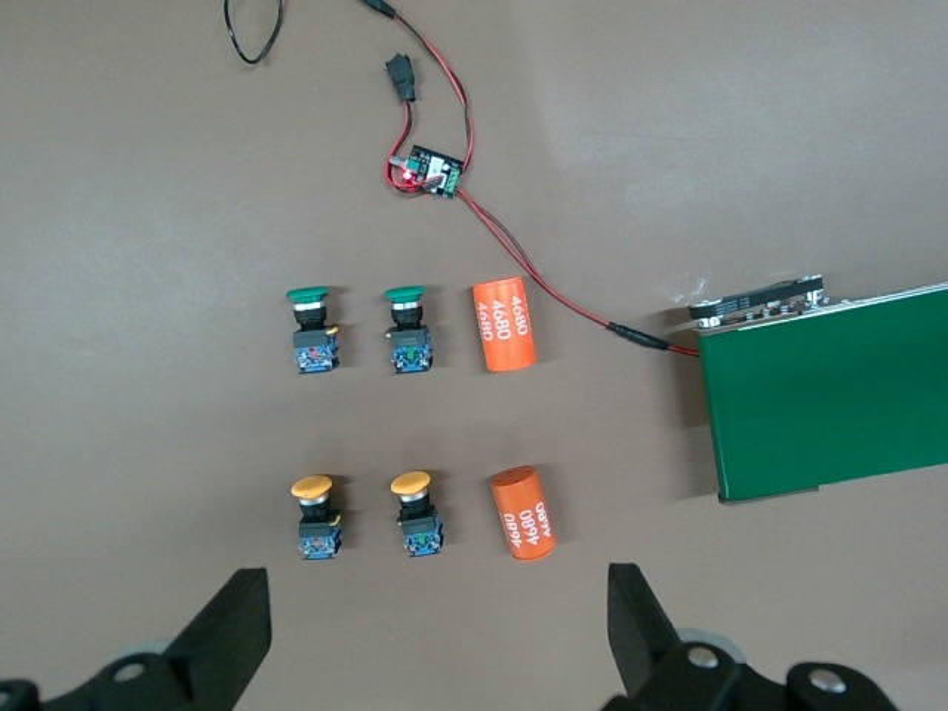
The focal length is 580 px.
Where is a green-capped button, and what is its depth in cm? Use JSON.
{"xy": [403, 295], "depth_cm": 51.6}
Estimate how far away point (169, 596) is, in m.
0.614
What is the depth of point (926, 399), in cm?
47.1
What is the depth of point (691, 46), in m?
0.501
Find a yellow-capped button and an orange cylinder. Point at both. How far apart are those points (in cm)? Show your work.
Yellow-capped button: pixel (409, 485), depth ≈ 55.4 cm
Orange cylinder: pixel (519, 492), depth ≈ 53.5 cm
Difference in the image plane ≈ 10.4 cm
Depth difference = 55.4 - 53.5 = 1.9 cm
Straight-line distance = √(difference in the image plane² + depth difference²) = √(10.4² + 1.9²) = 10.6 cm
